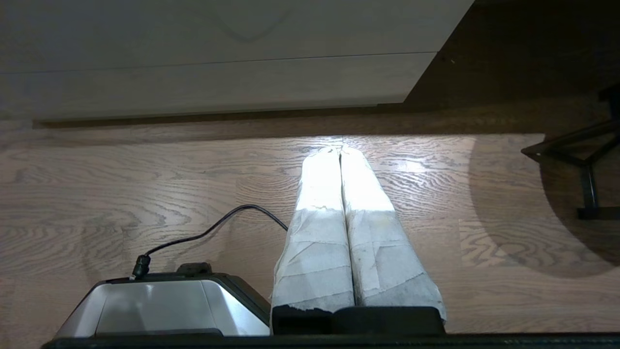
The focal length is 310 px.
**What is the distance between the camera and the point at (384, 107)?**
~88.7 cm

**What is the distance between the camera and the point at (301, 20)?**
~49.1 cm

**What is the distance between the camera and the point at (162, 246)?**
~84.1 cm

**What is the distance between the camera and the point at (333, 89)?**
~75.4 cm

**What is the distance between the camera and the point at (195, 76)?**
~66.9 cm

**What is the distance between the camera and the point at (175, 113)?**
~87.8 cm

